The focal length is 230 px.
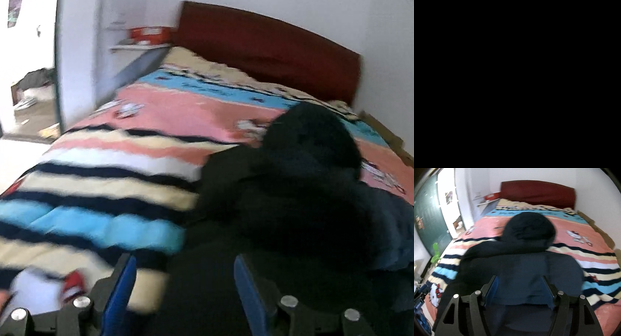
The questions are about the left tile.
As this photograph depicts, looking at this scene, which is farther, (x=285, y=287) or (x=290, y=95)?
(x=290, y=95)

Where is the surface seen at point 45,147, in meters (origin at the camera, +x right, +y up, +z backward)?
(-1.113, 0.184, -1.285)

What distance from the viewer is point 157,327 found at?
152 millimetres

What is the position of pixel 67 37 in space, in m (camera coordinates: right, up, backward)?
(-0.731, 0.760, -0.915)

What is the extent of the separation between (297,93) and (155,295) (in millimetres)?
1535

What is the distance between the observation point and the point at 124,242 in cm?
26.2

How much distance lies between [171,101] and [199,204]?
1.954 ft

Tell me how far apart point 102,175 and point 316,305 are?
375mm

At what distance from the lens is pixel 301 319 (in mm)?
60

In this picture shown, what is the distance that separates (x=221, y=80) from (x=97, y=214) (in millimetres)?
1193

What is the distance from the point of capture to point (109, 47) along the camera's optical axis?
111.2 centimetres

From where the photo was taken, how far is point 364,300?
7.20 inches

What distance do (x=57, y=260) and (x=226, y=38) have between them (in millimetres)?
1624

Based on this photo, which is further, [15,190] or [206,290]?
[15,190]

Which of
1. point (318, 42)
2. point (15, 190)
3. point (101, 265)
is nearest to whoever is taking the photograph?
point (101, 265)

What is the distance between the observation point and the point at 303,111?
55.8 cm

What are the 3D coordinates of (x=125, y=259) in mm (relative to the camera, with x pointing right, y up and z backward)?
(-39, -44, -98)

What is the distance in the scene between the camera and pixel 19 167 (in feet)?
3.529

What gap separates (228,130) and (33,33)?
8.258 feet

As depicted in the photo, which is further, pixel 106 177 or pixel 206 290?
pixel 106 177

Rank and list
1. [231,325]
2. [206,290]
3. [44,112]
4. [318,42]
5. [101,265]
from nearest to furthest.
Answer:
1. [231,325]
2. [206,290]
3. [101,265]
4. [318,42]
5. [44,112]

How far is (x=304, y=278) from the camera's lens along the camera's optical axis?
0.693ft

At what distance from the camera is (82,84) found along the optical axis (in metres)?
1.085
